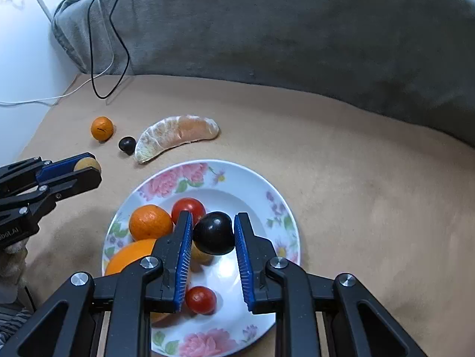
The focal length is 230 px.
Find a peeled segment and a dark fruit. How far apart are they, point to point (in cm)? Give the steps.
Peeled segment: at (174, 131), depth ≈ 27.8 cm
Dark fruit: at (213, 234), depth ≈ 11.2 cm
Gap in the image plane ≈ 8.6 cm
Depth gap = 27.8 − 11.2 = 16.6 cm
Straight-line distance = √(gap in the image plane² + depth gap²) = √(8.6² + 16.6²) = 18.7 cm
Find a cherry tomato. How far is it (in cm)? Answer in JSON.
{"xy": [201, 299], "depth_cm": 15.3}
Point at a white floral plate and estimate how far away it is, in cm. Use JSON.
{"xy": [226, 186], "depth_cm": 21.0}
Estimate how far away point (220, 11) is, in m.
0.228
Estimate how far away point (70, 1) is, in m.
0.342
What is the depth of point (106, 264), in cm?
18.9
